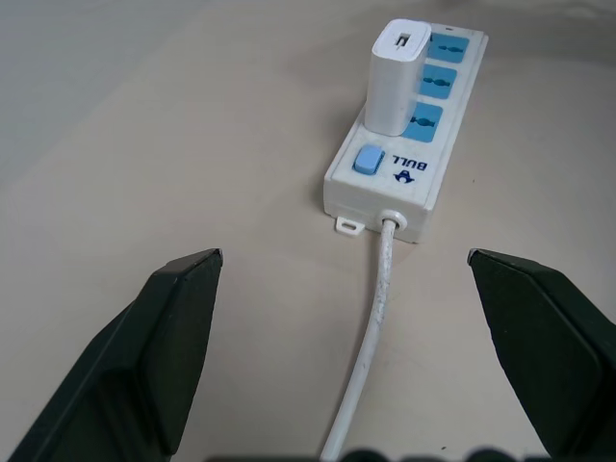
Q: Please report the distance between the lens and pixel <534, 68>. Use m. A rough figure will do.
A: Estimated at 0.29 m.
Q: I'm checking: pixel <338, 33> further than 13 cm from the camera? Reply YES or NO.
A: YES
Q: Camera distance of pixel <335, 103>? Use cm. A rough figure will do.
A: Roughly 27 cm from the viewpoint.
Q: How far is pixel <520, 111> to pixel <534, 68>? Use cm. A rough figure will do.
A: About 5 cm.
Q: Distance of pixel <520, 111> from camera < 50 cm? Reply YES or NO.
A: YES
